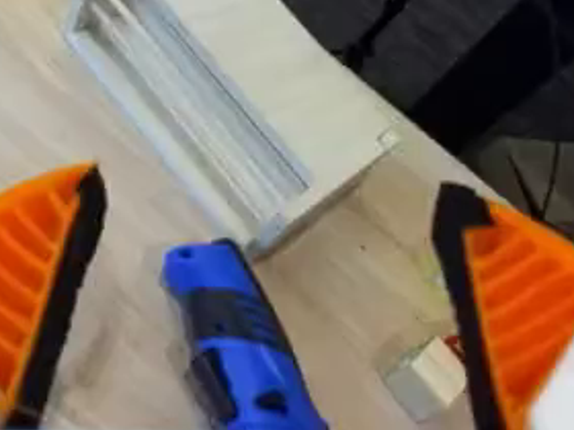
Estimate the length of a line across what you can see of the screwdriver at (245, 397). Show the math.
Actual span ≈ 4.7 cm
Edges: (209, 414), (299, 374)
Span in pixels = √((299 − 209)² + (414 − 374)²) = 98 px
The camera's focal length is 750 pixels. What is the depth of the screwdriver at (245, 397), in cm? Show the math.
Distance = focal length × actual span / span in pixels = 750 × 4.7 / 98 = 36.0 cm
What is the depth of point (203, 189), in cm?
43.1
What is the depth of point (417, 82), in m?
1.985
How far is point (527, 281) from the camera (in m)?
0.169
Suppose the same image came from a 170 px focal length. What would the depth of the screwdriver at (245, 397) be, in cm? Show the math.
Distance = focal length × actual span / span in pixels = 170 × 4.7 / 98 = 8.2 cm
